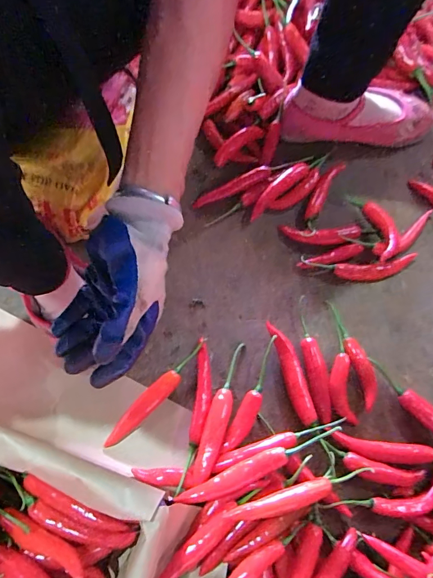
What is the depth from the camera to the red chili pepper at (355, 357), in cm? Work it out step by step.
Edge pixels: (329, 303), (373, 407)
True size across the line of sight ≈ 14.4 cm
Size in pixels = √((373 − 329)² + (407 − 303)²) = 113 px
Focal length ≈ 390 px
Distance = focal length × true size / size in pixels = 390 × 14.4 / 113 = 49.7 cm
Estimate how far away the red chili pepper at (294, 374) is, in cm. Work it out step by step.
Edge pixels: (276, 327), (307, 427)
True size across the line of sight ≈ 13.0 cm
Size in pixels = √((307 − 276)² + (427 − 327)²) = 105 px
Distance = focal length × true size / size in pixels = 390 × 13.0 / 105 = 48.3 cm
